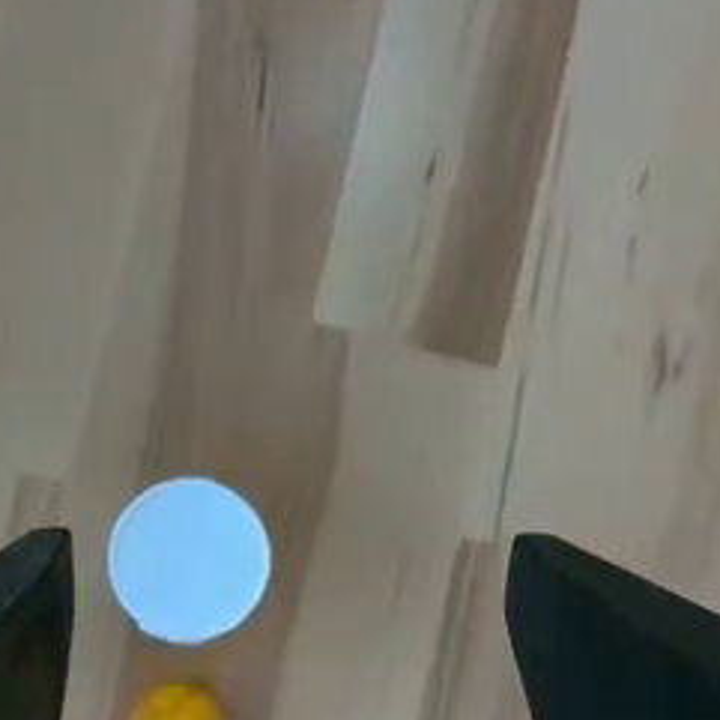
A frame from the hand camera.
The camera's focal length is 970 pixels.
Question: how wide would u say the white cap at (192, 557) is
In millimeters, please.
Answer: 25 mm

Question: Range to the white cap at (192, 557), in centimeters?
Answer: 15.1 cm

